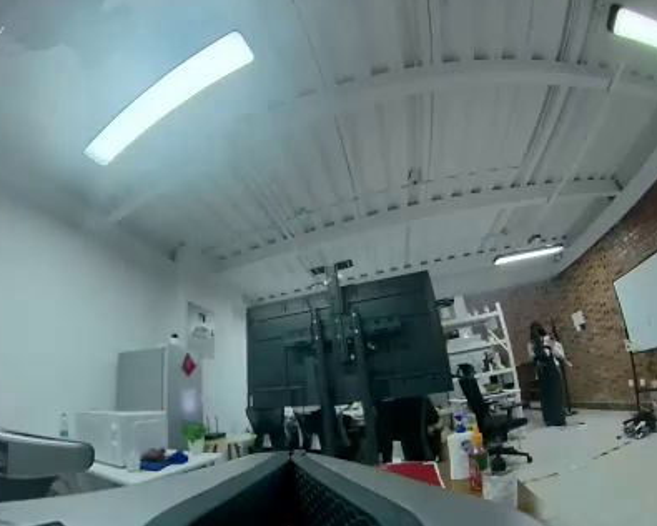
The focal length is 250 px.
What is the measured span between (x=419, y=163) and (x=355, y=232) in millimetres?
1055

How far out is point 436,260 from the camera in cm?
451.0

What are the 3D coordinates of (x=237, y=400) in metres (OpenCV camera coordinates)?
(-1.189, 1.771, 2.802)

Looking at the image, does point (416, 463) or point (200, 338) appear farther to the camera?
point (200, 338)

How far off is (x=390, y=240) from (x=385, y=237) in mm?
134

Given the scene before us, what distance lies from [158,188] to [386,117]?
200.7cm

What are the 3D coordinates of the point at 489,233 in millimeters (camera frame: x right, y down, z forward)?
(2592, -559, 3892)

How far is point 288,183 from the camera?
255.0cm

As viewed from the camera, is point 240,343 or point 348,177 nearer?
point 348,177

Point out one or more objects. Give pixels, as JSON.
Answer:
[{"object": "red cloth", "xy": [413, 473]}]

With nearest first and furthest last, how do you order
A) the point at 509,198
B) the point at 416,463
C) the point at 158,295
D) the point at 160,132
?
the point at 416,463 → the point at 160,132 → the point at 158,295 → the point at 509,198

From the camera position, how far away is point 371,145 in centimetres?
231.8

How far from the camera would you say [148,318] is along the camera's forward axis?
216.8 centimetres

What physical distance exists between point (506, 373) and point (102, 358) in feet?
17.73

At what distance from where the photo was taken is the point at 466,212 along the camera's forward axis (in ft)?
10.00

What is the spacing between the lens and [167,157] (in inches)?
75.40

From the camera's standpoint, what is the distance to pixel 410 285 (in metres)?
1.55

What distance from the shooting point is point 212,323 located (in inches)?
113.26
